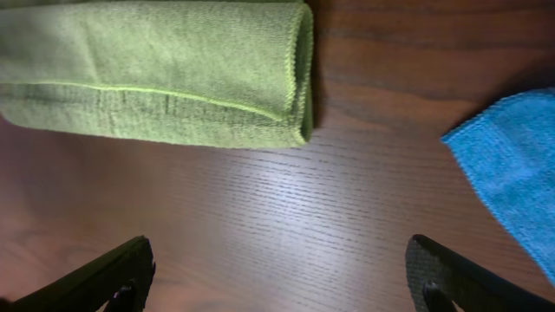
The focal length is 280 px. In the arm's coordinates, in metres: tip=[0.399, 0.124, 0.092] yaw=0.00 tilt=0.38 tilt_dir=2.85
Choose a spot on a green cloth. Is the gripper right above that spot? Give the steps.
Green cloth: pixel (179, 73)
Where the gripper would land: (332, 161)
Error right in the image ≈ -0.106 m
Error up in the image ≈ 0.055 m
Image right, in the arm's axes = (cos(yaw), sin(yaw)) = (cos(0.00), sin(0.00)) = (1.000, 0.000)
Image up, in the arm's axes = (-sin(yaw), cos(yaw)) = (0.000, 1.000)
Move = error right × image right + error up × image up = -0.106 × (1.000, 0.000) + 0.055 × (0.000, 1.000) = (-0.106, 0.055) m
Goal = tip + move = (0.399, 0.124) + (-0.106, 0.055) = (0.293, 0.179) m
Length of the move = √((-0.106)² + 0.055²) = 0.119 m
Lined up (within 0.02 m)? 0.119 ≥ 0.02, so no
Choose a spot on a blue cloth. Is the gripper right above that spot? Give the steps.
Blue cloth: pixel (501, 144)
Where the gripper would land: (332, 161)
Error right in the image ≈ 0.085 m
Error up in the image ≈ 0.024 m
Image right, in the arm's axes = (cos(yaw), sin(yaw)) = (cos(0.00), sin(0.00)) = (1.000, 0.000)
Image up, in the arm's axes = (-sin(yaw), cos(yaw)) = (0.000, 1.000)
Move = error right × image right + error up × image up = 0.085 × (1.000, 0.000) + 0.024 × (0.000, 1.000) = (0.085, 0.024) m
Goal = tip + move = (0.399, 0.124) + (0.085, 0.024) = (0.484, 0.148) m
Length of the move = √(0.085² + 0.024²) = 0.088 m
Lined up (within 0.02 m)? 0.088 ≥ 0.02, so no
